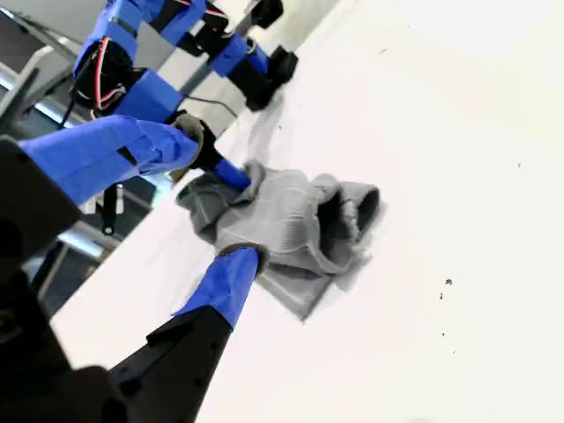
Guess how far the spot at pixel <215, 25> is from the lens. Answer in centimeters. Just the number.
47.0
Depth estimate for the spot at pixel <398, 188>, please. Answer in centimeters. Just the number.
26.4
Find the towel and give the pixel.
<295, 221>
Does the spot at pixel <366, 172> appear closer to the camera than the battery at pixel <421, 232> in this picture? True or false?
Not in the image.
